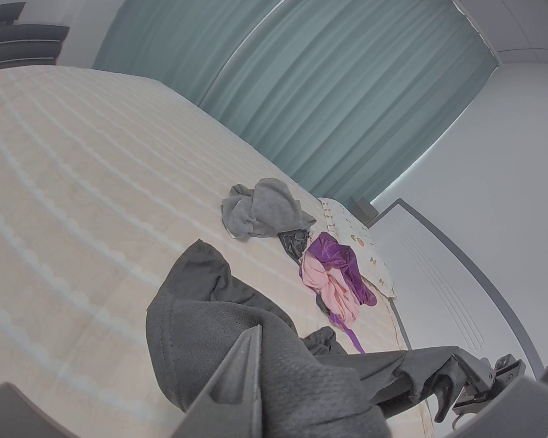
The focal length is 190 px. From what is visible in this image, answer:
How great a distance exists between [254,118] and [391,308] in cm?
158.4

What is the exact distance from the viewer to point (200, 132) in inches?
30.41

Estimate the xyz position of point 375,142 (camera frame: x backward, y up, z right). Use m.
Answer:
(-1.411, 0.657, 0.853)

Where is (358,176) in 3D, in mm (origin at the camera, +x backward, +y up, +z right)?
(-1577, 386, 749)

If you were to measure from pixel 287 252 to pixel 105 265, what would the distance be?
1.376 feet

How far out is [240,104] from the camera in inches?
54.03

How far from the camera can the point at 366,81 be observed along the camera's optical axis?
3.914 feet

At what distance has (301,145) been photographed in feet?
4.88

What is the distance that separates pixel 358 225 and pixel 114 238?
1.28 m

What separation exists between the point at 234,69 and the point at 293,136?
72.4cm

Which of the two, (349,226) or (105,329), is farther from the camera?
(349,226)

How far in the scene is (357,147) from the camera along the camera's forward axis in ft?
4.76

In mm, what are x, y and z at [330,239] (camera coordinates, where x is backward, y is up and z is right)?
(-539, -58, 167)

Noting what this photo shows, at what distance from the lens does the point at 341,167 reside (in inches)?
61.09

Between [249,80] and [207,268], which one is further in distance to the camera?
[249,80]

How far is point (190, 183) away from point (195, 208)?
0.303ft

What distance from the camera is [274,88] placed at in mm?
1303

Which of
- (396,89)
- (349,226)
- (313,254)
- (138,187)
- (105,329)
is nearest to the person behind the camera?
(105,329)

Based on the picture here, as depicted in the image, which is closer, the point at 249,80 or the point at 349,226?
the point at 349,226

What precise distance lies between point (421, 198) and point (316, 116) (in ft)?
3.23

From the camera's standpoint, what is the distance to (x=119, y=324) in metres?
0.15

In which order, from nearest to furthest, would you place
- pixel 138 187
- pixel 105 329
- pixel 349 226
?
pixel 105 329, pixel 138 187, pixel 349 226

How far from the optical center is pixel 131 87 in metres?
0.65
